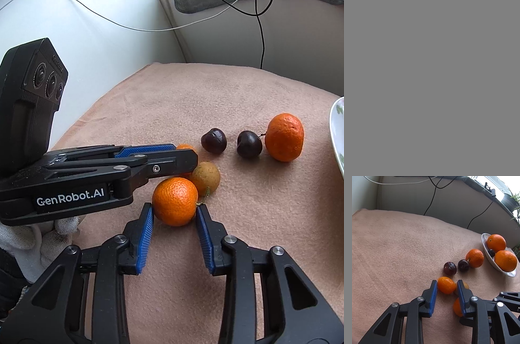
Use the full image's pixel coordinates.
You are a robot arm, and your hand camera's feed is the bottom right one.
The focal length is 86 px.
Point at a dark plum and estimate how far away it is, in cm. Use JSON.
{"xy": [491, 252], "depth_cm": 23.0}
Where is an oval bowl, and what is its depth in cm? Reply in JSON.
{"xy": [495, 264], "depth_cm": 18.8}
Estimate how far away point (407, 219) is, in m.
0.19
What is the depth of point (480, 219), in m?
0.42
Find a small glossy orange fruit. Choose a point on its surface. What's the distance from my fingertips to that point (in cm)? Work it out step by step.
Where the fingertips would meet: at (447, 282), depth ~ 13.1 cm
Small glossy orange fruit: at (446, 285), depth ~ 11.9 cm
Ahead = object depth - fingertip depth = 11.9 - 13.1 = -1.2 cm
Right of the fingertips ~ -0.1 cm
Down from the fingertips ~ 0.1 cm
Straight-line distance = sqrt(ahead**2 + right**2 + down**2) = sqrt((-1.2)**2 + (-0.1)**2 + 0.1**2) = 1.2 cm
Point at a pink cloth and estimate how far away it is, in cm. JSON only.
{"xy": [386, 251], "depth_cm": 12.2}
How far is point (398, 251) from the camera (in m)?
0.13
